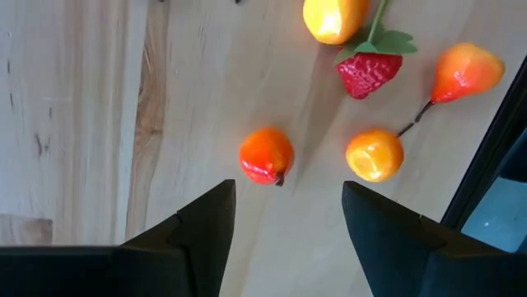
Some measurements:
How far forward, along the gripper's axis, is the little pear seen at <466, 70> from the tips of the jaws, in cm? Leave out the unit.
5.2

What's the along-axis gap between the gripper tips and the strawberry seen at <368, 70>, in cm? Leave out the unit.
4.3

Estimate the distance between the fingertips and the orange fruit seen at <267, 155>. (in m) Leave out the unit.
0.039

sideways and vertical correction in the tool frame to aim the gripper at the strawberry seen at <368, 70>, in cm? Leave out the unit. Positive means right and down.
(4.2, -4.8)

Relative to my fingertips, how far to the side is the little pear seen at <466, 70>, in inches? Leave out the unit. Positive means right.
3.9

